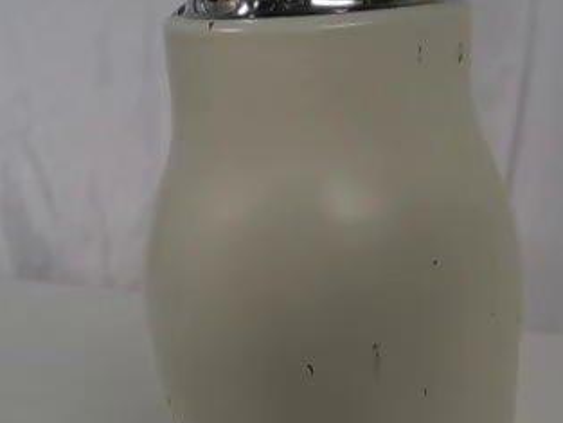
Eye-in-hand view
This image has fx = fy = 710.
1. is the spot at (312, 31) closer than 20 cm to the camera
Yes
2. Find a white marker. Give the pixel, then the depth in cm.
I don't see any white marker in this image.
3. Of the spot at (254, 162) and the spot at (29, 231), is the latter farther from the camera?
Yes
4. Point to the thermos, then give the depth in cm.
(333, 305), 10 cm
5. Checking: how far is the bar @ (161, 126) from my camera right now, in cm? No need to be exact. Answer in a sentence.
I'd need a view that shows the bar, and this one doesn't.
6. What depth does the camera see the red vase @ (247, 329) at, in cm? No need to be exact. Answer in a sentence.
There isn't a red vase in this view.
